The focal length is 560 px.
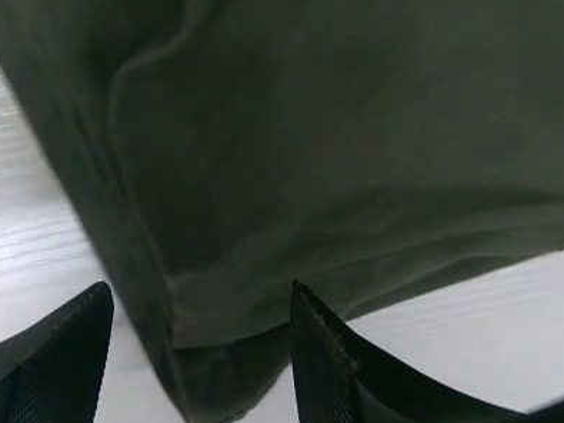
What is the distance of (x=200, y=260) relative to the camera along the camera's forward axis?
176 mm

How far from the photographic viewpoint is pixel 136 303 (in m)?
0.181

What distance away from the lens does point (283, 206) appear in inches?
7.10

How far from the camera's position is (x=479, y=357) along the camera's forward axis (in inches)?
9.72

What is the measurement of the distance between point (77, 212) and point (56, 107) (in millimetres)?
34

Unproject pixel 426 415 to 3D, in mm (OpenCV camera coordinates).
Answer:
(17, 24, 68)

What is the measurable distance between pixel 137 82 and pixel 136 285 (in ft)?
0.215

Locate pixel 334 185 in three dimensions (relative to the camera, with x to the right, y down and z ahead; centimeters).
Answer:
(1.6, -0.8, 18.3)

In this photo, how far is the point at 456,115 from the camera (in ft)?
0.608

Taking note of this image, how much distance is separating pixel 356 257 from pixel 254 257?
3.5 centimetres

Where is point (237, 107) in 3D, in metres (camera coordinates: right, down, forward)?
(-0.013, -0.030, 0.164)

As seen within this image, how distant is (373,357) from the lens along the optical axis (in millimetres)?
96

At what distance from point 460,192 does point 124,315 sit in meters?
0.121

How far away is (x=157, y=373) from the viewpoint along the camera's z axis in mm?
194

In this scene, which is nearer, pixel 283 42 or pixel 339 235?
pixel 283 42

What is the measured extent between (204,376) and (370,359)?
10.4 cm

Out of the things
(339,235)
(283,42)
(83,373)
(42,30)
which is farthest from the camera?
(339,235)

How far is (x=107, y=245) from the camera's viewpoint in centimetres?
17.4

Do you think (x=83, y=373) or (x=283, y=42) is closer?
(x=83, y=373)

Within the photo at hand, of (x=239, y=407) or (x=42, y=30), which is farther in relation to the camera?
(x=239, y=407)

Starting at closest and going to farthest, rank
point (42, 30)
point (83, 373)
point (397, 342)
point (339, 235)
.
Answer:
point (83, 373) → point (42, 30) → point (339, 235) → point (397, 342)

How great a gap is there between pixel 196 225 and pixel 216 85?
0.043m

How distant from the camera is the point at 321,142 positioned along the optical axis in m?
0.176
